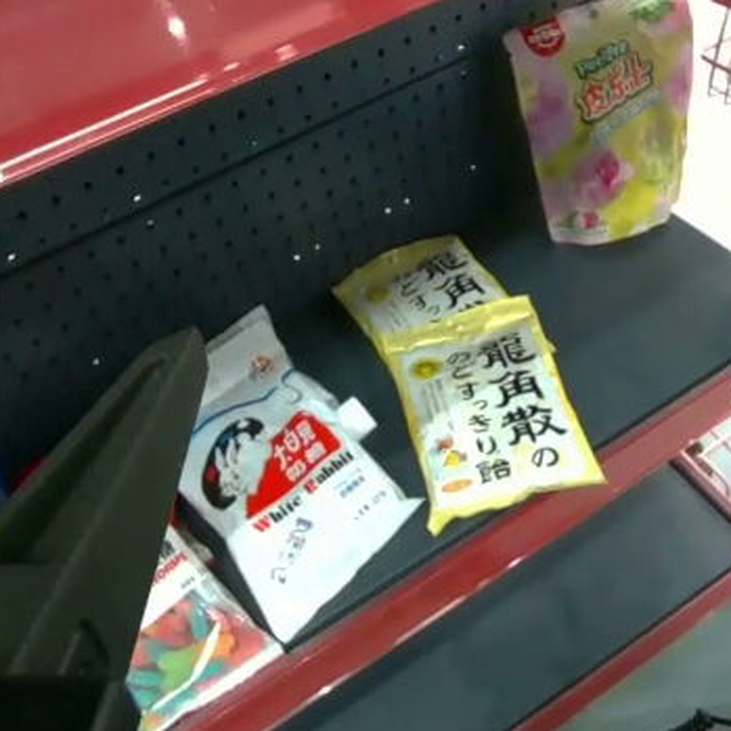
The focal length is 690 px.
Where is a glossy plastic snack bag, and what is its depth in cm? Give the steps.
Position in the image: (604, 59)
Edge pixels: (529, 138), (688, 101)
Size in the image = √((688 - 529)² + (138 - 101)²) = 163 px
Actual size ≈ 15.2 cm
Distance from the camera = focal length · actual size / size in the image = 690 · 15.2 / 163 = 64.3 cm
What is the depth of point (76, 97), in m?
0.17
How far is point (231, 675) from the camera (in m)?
0.46
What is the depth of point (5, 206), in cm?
47.7
